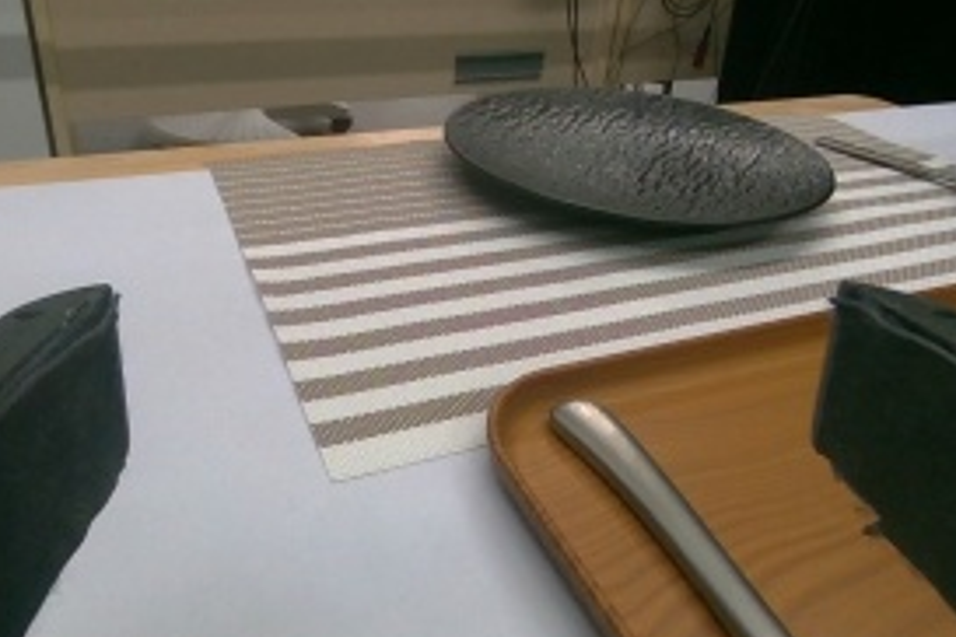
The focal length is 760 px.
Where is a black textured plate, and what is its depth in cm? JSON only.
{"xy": [656, 159], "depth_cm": 44.4}
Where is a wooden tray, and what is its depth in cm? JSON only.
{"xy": [712, 400], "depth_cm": 25.2}
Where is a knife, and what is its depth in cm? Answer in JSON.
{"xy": [583, 421], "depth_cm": 23.2}
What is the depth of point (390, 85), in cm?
156.3
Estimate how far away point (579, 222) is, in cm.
37.9
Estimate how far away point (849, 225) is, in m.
0.39
